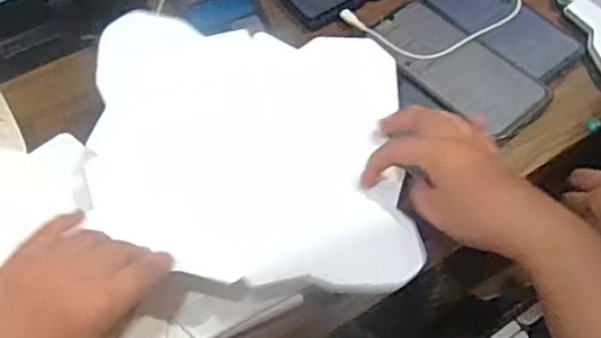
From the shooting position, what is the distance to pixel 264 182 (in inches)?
20.23

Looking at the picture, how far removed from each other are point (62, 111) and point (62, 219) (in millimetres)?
180

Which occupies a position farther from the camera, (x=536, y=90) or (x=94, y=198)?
(x=536, y=90)

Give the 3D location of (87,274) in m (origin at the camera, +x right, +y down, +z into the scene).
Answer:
(-0.114, 0.056, 0.339)

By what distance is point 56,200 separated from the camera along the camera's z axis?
485 mm

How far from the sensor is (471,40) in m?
0.588

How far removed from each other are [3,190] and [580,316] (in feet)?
1.337

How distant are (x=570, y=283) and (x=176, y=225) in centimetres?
27.5

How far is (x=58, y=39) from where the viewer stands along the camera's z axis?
546mm

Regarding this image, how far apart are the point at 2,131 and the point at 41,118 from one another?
1.35 inches

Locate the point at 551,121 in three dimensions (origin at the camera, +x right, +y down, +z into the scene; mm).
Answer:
(210, -40, 543)

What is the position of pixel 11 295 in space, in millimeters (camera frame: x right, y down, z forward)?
(-152, 67, 335)

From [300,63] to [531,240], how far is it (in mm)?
237

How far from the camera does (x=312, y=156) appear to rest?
0.521 metres

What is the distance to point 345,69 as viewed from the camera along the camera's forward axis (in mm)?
532

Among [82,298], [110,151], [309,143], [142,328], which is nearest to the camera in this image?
[82,298]

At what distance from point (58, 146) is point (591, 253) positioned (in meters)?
0.382

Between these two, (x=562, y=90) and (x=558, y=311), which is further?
(x=562, y=90)

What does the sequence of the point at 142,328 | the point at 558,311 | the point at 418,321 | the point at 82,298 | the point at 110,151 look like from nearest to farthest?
the point at 82,298
the point at 558,311
the point at 142,328
the point at 110,151
the point at 418,321

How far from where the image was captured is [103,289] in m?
0.342

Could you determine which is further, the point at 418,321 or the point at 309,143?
the point at 418,321

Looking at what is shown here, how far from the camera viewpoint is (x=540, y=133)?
0.536 m

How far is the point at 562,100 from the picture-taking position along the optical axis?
555mm
